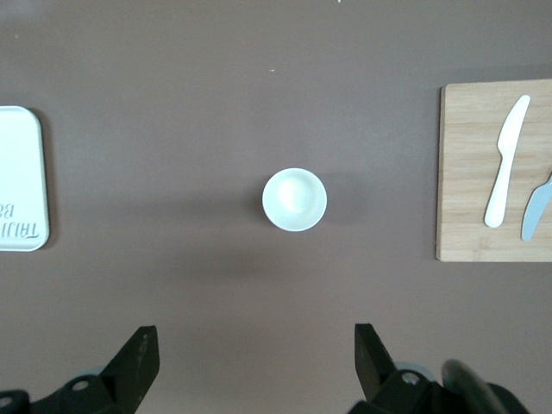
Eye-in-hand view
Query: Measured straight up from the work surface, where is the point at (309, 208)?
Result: It's 1.9 inches up.
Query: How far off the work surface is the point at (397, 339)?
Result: It's 0.0 inches up.
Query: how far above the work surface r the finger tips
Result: The drop is 12.7 inches.
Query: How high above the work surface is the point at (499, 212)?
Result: Its height is 0.6 inches.
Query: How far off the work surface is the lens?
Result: It's 18.8 inches up.
